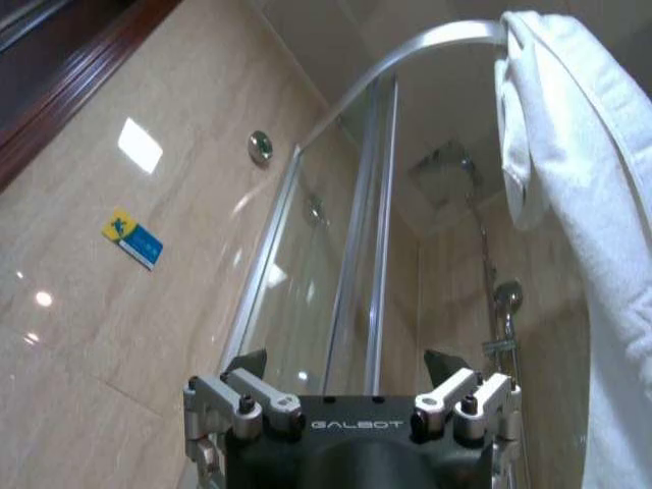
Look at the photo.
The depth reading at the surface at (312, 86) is 58.4 in.
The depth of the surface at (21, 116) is 26.9 in.
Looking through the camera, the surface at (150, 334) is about 29.4 in away.
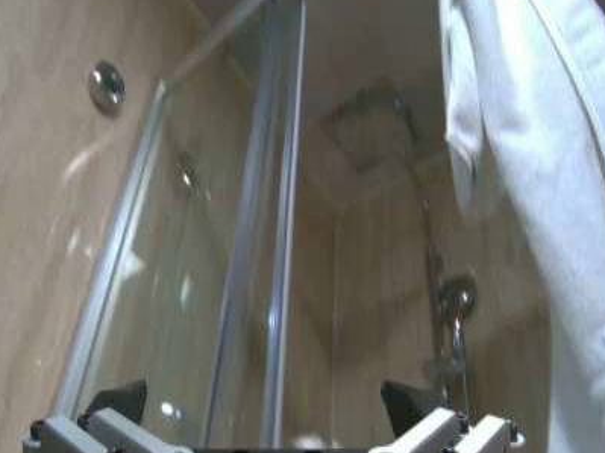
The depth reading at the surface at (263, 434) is 22.6 in.
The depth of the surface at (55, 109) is 38.8 in.
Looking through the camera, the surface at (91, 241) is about 38.5 in away.
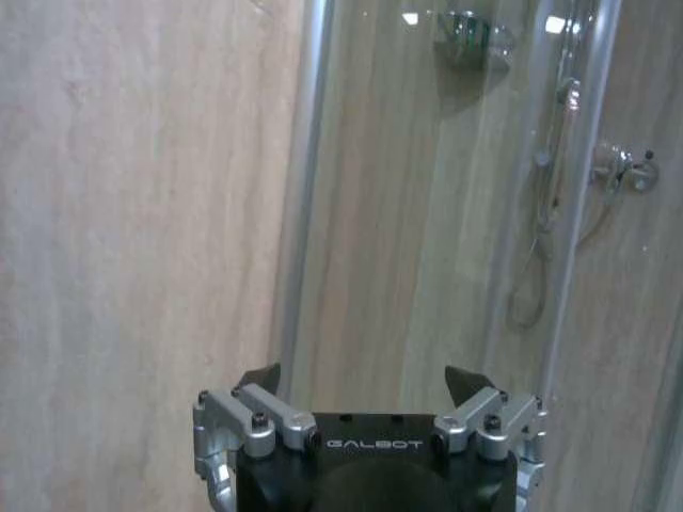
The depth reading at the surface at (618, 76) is 44.9 in.
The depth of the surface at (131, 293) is 17.7 in.
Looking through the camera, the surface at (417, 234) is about 22.7 in away.
